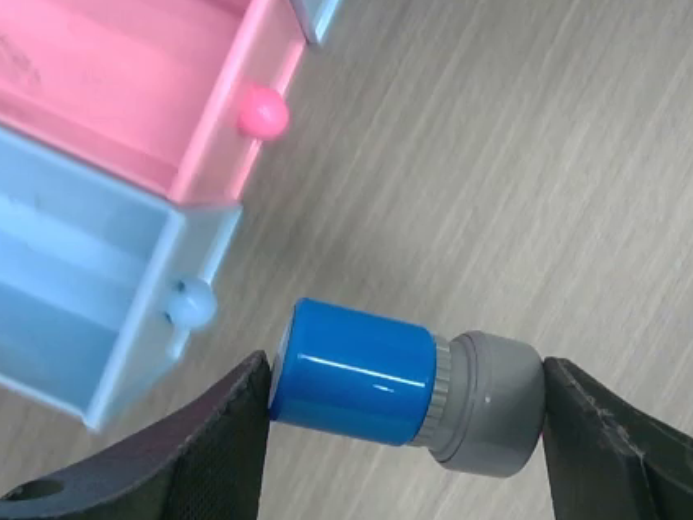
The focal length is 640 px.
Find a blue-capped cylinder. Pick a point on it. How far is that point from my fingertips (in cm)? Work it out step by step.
Where the fingertips would meet: at (413, 366), depth: about 14.9 cm
Blue-capped cylinder: at (353, 372), depth: about 13.0 cm
Ahead = object depth - fingertip depth = 13.0 - 14.9 = -1.9 cm
Right of the fingertips: about -1.2 cm
Down from the fingertips: about -0.1 cm
Total distance = sqrt(ahead^2 + right^2 + down^2) = sqrt((-1.9)^2 + (-1.2)^2 + (-0.1)^2) = 2.2 cm
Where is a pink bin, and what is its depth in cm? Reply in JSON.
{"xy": [239, 121], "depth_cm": 22.1}
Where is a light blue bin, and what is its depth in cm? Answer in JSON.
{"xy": [133, 342], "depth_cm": 19.6}
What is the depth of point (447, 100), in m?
0.269
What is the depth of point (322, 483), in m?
0.283
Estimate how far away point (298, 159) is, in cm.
26.7
